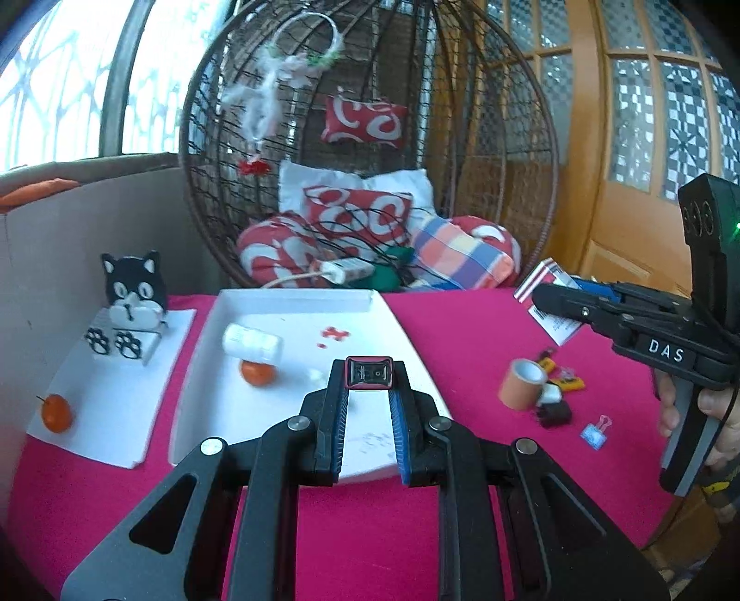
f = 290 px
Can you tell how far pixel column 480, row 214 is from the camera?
Close to 89.4 cm.
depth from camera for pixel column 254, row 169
Close to 60.0 cm.
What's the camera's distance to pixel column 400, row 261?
I'd say 78.2 cm.
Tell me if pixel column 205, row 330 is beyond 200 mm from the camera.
yes
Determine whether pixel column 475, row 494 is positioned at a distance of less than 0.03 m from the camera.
no
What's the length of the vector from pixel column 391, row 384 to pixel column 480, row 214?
~94.6 cm
